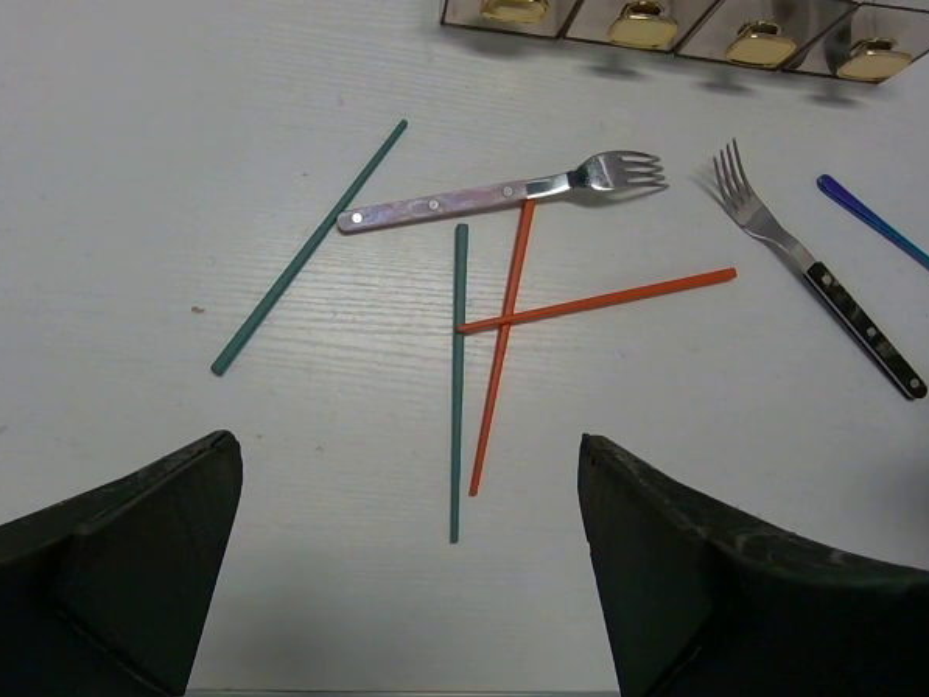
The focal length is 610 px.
how far do I still have to push forward to be even with the pale-handled silver fork at column 618, row 170
Options: 25.7 centimeters | 5.4 centimeters | 11.8 centimeters | 2.5 centimeters
25.7 centimeters
Which way is the pale-handled silver fork at column 618, row 170 from the fingertips, left or right, and how far?
Options: 12.1 centimeters to the left | 12.1 centimeters to the right
12.1 centimeters to the right
